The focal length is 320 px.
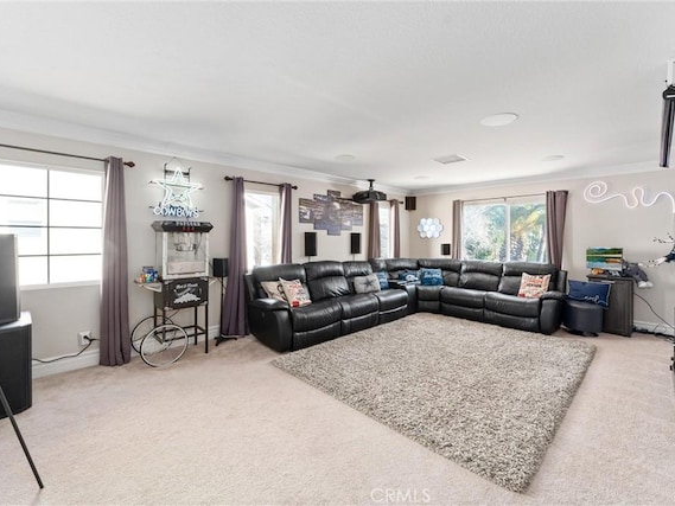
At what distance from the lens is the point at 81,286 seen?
3469 mm

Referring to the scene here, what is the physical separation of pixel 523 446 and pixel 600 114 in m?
2.83

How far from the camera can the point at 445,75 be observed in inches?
84.8

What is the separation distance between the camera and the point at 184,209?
4031 millimetres

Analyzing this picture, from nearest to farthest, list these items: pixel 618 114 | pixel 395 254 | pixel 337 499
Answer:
pixel 337 499 → pixel 618 114 → pixel 395 254

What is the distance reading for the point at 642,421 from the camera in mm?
2198

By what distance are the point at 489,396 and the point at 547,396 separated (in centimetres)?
47

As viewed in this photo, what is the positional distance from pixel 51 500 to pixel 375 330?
3480 mm

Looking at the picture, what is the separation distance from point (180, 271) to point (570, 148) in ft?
15.9

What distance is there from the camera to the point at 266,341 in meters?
3.96

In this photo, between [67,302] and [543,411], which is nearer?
[543,411]

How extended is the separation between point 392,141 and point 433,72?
1545 mm

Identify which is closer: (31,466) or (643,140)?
(31,466)

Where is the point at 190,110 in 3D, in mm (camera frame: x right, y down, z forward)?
(-1283, -1250, 2897)

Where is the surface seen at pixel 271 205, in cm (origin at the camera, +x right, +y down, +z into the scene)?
(-100, -73, 499)

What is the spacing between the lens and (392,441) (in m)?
2.07

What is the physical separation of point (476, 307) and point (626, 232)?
2.46m

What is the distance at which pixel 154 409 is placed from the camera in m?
2.55

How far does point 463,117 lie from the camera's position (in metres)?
2.91

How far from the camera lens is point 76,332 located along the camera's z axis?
11.2ft

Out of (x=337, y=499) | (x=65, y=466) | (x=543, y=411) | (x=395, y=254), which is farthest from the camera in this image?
(x=395, y=254)

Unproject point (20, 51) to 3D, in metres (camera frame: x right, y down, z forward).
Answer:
(-1.88, -1.20, 2.02)

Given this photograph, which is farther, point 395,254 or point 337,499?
point 395,254
